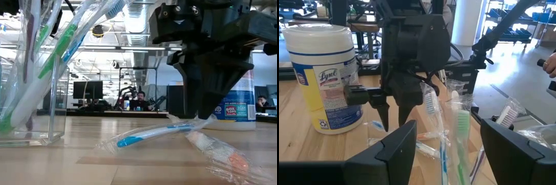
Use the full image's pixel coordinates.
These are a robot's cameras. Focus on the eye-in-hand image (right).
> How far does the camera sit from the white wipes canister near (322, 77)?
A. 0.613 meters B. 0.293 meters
B
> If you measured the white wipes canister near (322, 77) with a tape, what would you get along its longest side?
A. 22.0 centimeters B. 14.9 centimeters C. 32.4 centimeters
A
